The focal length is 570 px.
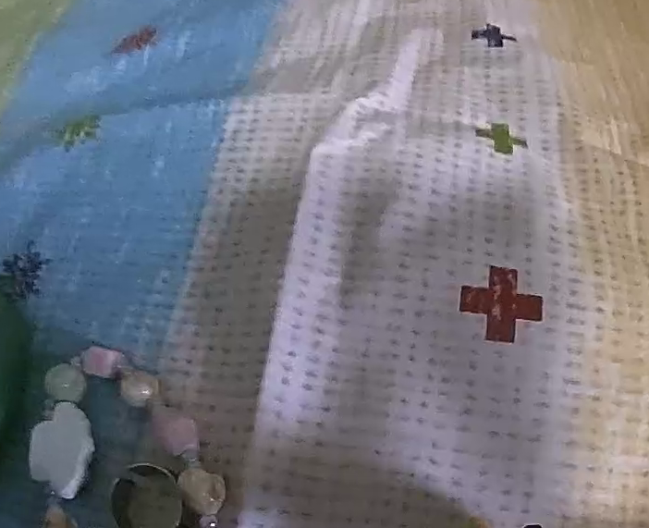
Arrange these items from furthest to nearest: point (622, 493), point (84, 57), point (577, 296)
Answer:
point (84, 57), point (577, 296), point (622, 493)

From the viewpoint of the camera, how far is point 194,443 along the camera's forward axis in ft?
0.390

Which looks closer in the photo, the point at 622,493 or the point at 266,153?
the point at 622,493

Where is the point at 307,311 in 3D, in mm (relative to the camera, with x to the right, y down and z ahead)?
(-4, 11, 138)

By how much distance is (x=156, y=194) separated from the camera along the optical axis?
165 millimetres

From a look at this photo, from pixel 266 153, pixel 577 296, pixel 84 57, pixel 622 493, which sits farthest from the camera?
pixel 84 57

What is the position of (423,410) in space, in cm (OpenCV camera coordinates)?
(2.2, 3.2, 12.2)

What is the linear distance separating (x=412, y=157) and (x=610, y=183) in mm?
59

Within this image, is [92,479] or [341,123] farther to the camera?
[341,123]

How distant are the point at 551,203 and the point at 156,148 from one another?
0.394 feet

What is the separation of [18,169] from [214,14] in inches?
3.95

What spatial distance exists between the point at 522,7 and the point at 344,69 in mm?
88

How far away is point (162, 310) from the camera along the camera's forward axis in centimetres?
14.3

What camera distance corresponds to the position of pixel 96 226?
0.533 ft

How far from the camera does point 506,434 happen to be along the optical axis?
11.8 centimetres

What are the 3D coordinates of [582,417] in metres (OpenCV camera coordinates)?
(0.060, 0.033, 0.118)

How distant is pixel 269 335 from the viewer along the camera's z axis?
135 millimetres

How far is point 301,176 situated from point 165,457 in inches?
3.33

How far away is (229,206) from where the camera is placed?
15.8 cm

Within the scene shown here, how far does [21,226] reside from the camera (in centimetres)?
16.8

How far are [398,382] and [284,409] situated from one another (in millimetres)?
27

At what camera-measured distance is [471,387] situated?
0.124 m

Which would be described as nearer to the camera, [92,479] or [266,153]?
[92,479]
